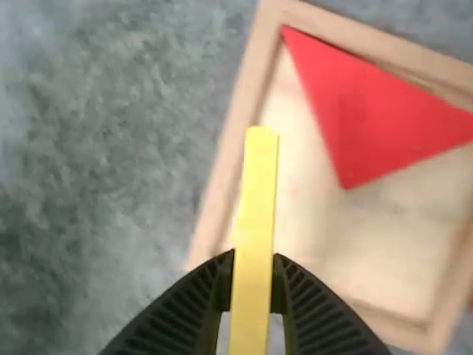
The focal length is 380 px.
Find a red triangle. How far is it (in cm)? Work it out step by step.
Pixel: (373, 118)
Endpoints: (340, 181), (392, 74)
Apparent size = √((392 - 340)² + (181 - 74)²) = 119 px
Real size ≈ 4.7 cm
Depth = focal length · real size / apparent size = 380 · 4.7 / 119 = 15.0 cm
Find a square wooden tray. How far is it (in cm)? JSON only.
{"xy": [226, 161], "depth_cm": 16.0}
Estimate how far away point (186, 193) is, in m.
0.175
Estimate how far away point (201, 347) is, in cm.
8.6
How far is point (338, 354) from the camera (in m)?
0.085
